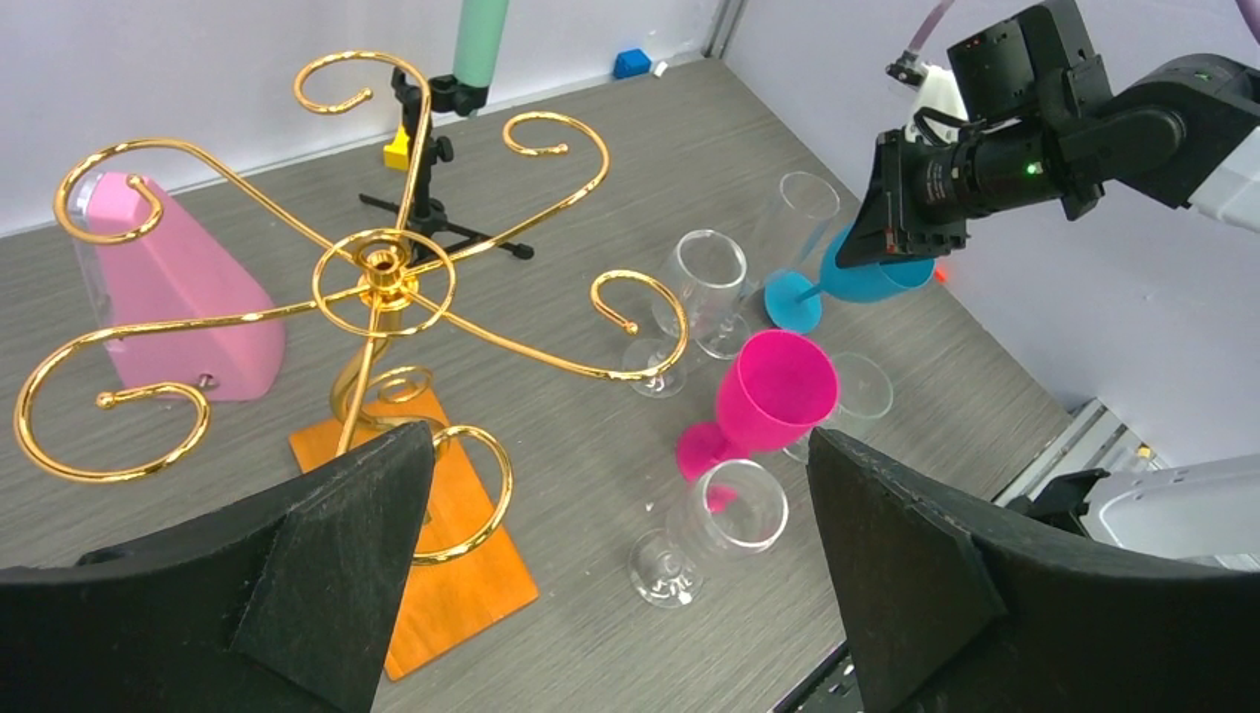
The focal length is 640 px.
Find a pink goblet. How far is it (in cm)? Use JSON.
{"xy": [780, 382], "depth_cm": 53.3}
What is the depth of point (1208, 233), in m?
0.635
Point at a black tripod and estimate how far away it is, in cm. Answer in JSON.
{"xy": [456, 97], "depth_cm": 50.7}
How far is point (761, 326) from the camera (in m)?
0.723
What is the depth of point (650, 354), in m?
0.666
